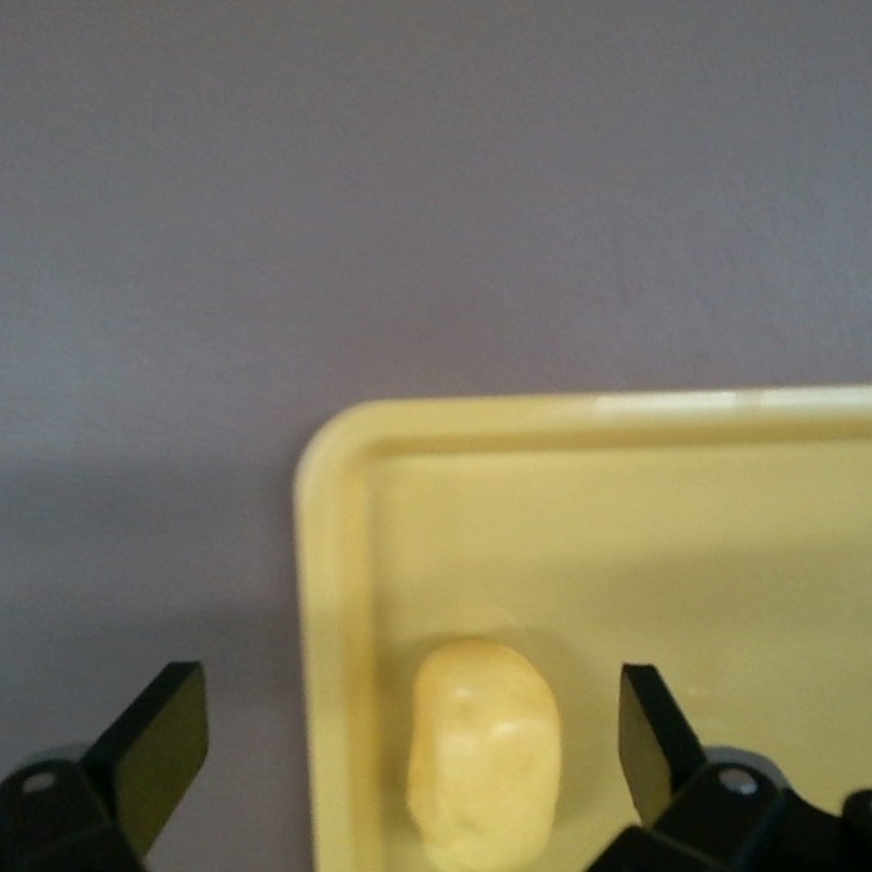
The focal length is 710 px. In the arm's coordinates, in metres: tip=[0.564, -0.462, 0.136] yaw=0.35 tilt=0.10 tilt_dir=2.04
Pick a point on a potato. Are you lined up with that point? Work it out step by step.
Potato: pixel (485, 754)
Going straight down, the gripper lands at: (438, 595)
Error right in the picture ≈ 0.018 m
Error up in the picture ≈ -0.058 m
Picture right, in the arm's axes = (cos(yaw), sin(yaw)) = (cos(0.35), sin(0.35)) = (0.939, 0.343)
Picture up, in the arm's axes = (-sin(yaw), cos(yaw)) = (-0.343, 0.939)
Move = error right · picture right + error up · picture up = 0.018 · (0.939, 0.343) + (-0.058) · (-0.343, 0.939) = (0.037, -0.048) m
New position = tip + move = (0.564, -0.462) + (0.037, -0.048) = (0.601, -0.510) m
Length of the move = √(0.037² + (-0.048)²) = 0.061 m
Lined up (within 0.02 m)? 0.061 ≥ 0.02, so no
